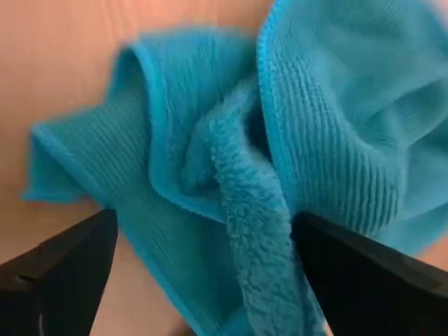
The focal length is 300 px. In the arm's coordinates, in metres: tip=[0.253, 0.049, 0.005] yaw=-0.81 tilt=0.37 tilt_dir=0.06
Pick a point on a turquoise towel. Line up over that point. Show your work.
Turquoise towel: at (246, 131)
Spot straight below the gripper: (211, 221)
Offset right in the picture ≈ 0.010 m
Offset up in the picture ≈ 0.032 m
Picture right, in the arm's axes = (cos(yaw), sin(yaw)) = (cos(-0.81), sin(-0.81)) = (0.689, -0.724)
Picture up, in the arm's axes = (-sin(yaw), cos(yaw)) = (0.724, 0.689)
Move = offset right * picture right + offset up * picture up = 0.010 * (0.689, -0.724) + 0.032 * (0.724, 0.689) = (0.030, 0.015) m
Target = tip + move = (0.253, 0.049) + (0.030, 0.015) = (0.283, 0.064) m
Distance to move = sqrt(0.030^2 + 0.015^2) = 0.034 m
Lined up before moving (within 0.02 m)? 0.034 >= 0.02, so no
